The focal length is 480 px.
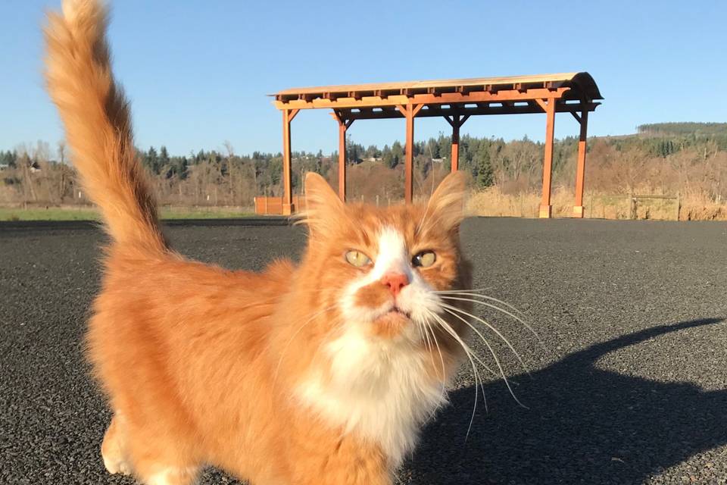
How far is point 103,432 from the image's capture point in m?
2.62

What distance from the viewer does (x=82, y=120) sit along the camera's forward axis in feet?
7.84

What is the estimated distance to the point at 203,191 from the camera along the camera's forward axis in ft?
175

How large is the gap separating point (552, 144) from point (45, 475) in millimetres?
18266

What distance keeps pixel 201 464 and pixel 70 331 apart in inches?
115

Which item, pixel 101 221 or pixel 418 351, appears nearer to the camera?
pixel 418 351

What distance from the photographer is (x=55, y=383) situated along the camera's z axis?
3182 millimetres

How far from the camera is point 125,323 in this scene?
6.86 ft

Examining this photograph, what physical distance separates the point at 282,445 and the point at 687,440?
2.24 metres

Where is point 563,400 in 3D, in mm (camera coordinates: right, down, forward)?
(1278, 1011, 3062)

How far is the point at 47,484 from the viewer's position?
2113mm

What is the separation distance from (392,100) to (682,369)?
15730mm

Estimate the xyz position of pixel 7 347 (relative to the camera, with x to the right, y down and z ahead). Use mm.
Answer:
(-2867, 846, 3855)

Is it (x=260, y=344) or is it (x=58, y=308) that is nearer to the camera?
(x=260, y=344)

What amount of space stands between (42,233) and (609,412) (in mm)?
13986

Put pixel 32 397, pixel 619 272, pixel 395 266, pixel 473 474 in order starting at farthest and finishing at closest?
pixel 619 272, pixel 32 397, pixel 473 474, pixel 395 266

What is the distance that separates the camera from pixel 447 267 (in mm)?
1701

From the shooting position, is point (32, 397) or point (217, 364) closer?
point (217, 364)

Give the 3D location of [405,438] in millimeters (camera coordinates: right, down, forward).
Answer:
(149, 692, 1691)

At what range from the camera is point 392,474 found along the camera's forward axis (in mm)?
1707

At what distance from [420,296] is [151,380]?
125 centimetres

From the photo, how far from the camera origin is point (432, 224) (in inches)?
71.0

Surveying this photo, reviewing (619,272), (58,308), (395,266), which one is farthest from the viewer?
(619,272)
